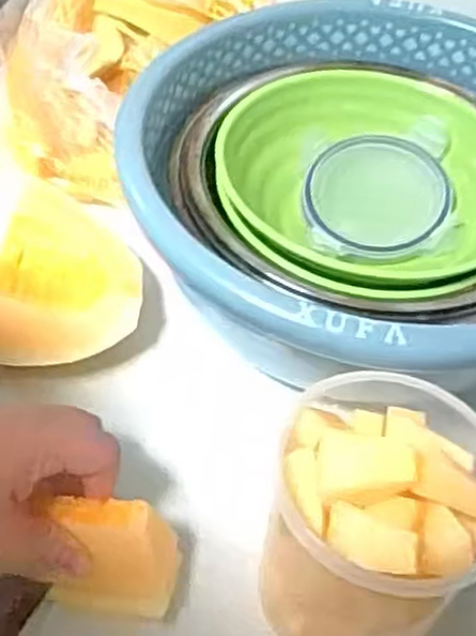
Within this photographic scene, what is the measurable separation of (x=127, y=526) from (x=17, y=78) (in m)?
0.39

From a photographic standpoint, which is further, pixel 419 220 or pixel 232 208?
pixel 419 220

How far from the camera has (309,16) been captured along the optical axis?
1.963ft

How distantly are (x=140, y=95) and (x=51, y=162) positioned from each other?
12.9 cm

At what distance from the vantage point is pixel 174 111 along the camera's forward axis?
0.56 meters

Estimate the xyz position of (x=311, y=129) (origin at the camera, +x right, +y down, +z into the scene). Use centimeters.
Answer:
(5.4, -13.9, 59.4)

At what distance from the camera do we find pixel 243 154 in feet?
1.89

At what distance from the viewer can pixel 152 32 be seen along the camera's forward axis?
2.390 feet

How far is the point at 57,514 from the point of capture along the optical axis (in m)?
0.41

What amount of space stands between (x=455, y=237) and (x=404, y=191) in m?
0.05

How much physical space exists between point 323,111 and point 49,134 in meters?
0.21

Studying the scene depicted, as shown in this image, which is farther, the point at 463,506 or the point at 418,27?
the point at 418,27

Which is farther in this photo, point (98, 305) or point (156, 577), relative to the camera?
point (98, 305)

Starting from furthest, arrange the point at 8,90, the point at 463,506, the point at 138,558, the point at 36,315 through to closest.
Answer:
the point at 8,90
the point at 36,315
the point at 138,558
the point at 463,506

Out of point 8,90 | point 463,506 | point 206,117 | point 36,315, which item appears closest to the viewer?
point 463,506

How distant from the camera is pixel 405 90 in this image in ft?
1.93

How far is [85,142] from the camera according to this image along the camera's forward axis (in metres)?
0.64

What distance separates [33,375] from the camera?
1.723 ft

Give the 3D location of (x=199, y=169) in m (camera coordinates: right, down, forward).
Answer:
(-0.025, -0.096, 0.521)

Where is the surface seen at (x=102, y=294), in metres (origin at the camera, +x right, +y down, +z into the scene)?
(-0.086, -0.015, 0.514)

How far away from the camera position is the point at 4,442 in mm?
379

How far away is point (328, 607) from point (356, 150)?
0.33 m

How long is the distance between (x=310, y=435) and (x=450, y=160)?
296 millimetres
